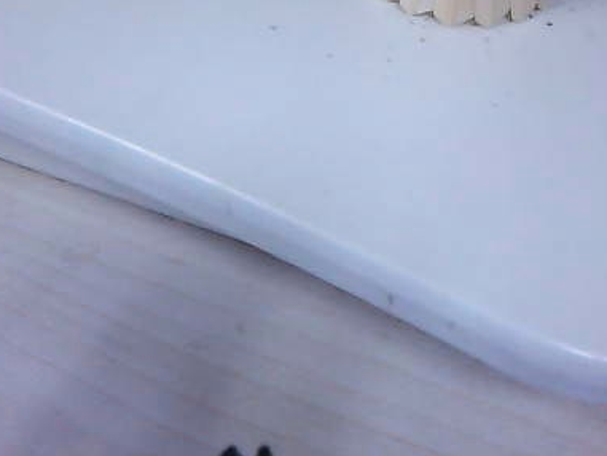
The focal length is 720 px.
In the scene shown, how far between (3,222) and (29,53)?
0.206ft

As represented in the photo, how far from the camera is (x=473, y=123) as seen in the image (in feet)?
0.64

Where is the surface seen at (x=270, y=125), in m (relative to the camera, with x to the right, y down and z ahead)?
(-0.009, -0.027, 0.192)

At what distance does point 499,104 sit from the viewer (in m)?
0.20

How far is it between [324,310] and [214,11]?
9.9 cm

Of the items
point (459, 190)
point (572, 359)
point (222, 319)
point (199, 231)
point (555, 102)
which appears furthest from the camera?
point (199, 231)

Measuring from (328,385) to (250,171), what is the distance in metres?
0.07

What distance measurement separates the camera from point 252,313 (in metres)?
0.22

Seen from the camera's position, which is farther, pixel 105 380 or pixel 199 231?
pixel 199 231

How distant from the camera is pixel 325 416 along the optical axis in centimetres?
20.2

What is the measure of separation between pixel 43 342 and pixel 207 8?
11.1cm

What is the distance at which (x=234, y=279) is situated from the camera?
0.23 meters

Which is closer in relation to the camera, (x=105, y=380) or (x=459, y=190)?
(x=459, y=190)

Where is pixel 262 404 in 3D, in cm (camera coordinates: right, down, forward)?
(-1.1, 4.8, 20.4)

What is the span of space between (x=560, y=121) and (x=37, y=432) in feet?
0.53

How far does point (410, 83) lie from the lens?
0.20 m

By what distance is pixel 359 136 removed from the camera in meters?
0.19

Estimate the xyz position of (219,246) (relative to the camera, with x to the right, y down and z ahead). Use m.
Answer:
(-0.028, 0.006, 0.238)

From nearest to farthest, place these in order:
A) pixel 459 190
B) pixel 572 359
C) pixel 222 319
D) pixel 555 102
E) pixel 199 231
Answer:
pixel 572 359
pixel 459 190
pixel 555 102
pixel 222 319
pixel 199 231

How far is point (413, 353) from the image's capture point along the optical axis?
0.708 ft

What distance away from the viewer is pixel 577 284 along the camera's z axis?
16.3cm

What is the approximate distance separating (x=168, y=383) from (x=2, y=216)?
8.6 centimetres

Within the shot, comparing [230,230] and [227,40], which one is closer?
[230,230]
